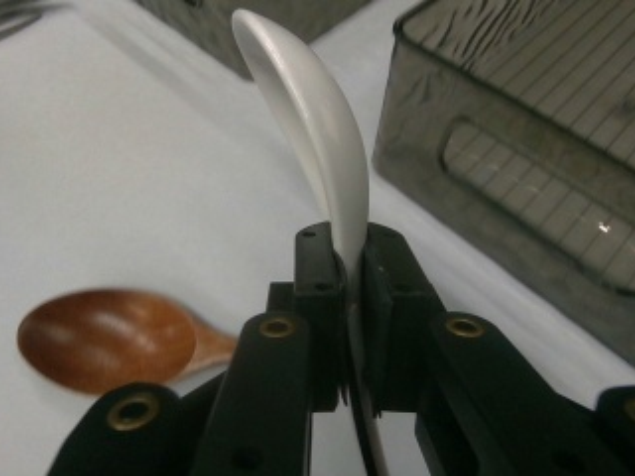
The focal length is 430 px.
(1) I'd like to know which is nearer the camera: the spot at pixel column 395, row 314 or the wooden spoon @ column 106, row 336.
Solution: It's the spot at pixel column 395, row 314.
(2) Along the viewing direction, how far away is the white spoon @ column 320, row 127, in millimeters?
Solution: The depth is 91 millimeters.
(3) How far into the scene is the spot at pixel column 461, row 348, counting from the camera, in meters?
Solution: Maybe 0.065 meters.
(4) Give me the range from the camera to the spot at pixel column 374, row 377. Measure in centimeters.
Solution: Roughly 8.2 centimeters.
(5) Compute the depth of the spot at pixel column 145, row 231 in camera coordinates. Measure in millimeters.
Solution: 199 millimeters.
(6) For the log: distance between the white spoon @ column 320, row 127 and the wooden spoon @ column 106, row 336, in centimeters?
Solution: Around 12.1 centimeters, point to point.
